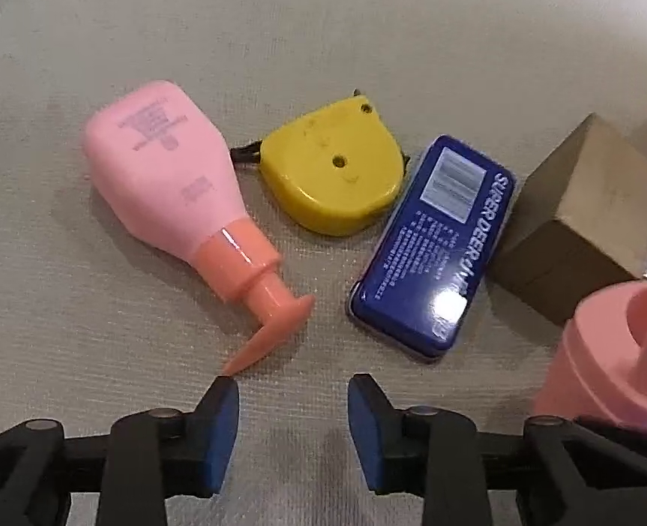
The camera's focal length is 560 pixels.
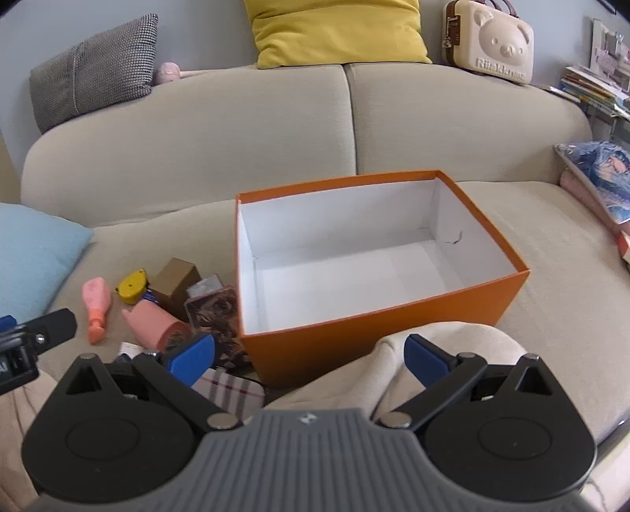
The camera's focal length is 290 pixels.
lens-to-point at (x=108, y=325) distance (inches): 14
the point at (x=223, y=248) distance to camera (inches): 19
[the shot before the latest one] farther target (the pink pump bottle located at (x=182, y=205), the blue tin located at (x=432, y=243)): blue tin
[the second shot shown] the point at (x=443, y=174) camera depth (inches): 15
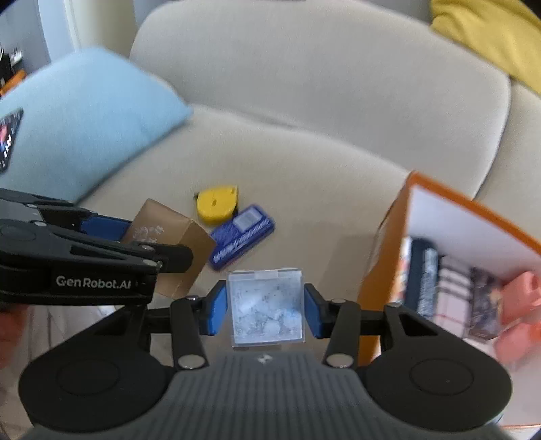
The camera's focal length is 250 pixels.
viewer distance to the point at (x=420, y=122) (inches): 14
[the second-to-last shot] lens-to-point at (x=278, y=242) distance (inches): 17
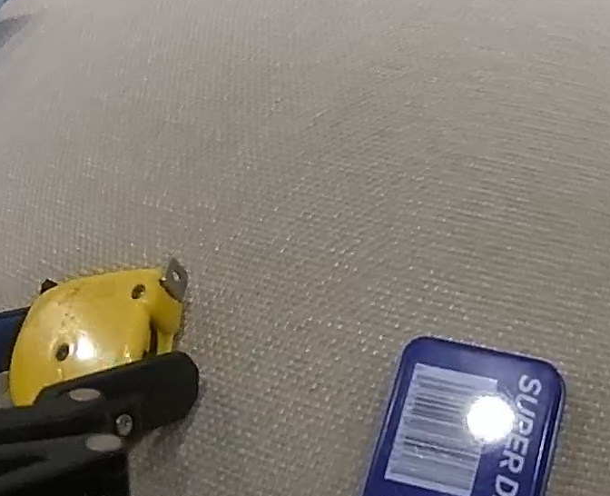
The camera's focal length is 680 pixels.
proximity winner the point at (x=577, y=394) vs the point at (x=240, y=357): point at (x=577, y=394)
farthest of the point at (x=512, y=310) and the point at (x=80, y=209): point at (x=80, y=209)
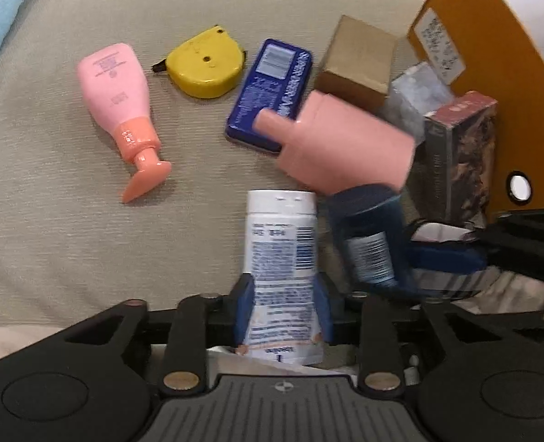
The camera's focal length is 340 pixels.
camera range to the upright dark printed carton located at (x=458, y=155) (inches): 8
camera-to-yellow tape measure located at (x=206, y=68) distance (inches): 8
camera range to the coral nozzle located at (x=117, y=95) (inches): 7
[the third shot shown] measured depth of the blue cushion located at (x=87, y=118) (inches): 12
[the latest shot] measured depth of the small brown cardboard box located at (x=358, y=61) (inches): 8
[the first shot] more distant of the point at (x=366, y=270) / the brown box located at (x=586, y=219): point at (x=366, y=270)
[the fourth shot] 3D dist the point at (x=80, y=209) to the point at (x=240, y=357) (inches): 4
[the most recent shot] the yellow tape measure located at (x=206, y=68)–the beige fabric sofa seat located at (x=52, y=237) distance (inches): 6
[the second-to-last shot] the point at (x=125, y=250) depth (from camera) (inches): 9
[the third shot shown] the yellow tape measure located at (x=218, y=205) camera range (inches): 12
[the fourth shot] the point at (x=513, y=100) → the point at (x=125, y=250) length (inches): 6
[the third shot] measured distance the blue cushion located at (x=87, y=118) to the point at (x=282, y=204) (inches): 14
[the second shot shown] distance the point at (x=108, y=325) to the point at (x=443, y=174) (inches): 22
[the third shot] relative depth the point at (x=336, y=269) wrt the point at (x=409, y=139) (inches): -4
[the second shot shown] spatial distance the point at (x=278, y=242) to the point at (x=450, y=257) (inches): 10
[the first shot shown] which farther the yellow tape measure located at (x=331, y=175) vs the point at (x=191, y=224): yellow tape measure located at (x=331, y=175)
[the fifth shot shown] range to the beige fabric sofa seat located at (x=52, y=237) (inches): 7
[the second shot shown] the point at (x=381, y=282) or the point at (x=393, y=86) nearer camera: point at (x=381, y=282)
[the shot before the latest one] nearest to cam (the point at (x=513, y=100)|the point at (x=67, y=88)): point at (x=513, y=100)
